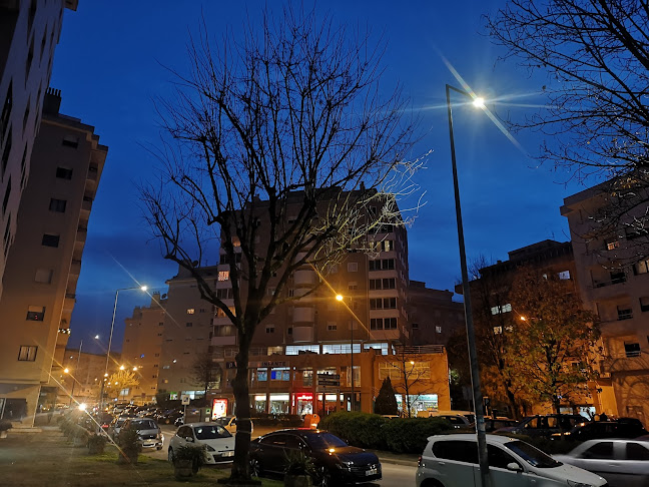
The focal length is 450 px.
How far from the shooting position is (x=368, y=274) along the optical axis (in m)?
61.9

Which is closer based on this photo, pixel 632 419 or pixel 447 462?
pixel 447 462

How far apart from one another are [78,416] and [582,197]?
45.6 m

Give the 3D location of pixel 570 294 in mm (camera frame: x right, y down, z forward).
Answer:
(17698, 3640, 32062)

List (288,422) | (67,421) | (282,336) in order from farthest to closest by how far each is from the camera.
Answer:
(282,336) → (288,422) → (67,421)

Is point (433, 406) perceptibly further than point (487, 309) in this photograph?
Yes

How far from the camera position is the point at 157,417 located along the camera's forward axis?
165ft

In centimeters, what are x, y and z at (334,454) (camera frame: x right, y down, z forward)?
(27, 589, 1244)

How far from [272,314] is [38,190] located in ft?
112

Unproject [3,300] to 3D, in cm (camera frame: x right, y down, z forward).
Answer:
(-2621, 462, 3638)

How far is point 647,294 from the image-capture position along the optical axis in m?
31.1

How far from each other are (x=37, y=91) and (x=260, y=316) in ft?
53.8

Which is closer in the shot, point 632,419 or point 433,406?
point 632,419

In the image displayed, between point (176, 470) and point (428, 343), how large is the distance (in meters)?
70.1

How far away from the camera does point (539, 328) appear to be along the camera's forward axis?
2253 centimetres

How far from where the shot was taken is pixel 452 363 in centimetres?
5603

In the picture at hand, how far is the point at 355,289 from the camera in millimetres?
61781

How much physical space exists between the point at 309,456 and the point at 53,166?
39631 millimetres

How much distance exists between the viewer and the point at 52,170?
4084 centimetres

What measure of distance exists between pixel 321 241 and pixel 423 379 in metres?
36.1

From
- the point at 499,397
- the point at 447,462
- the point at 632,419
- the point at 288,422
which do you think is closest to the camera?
the point at 447,462

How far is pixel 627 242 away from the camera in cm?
3162

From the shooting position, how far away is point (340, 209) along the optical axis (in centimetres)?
1226
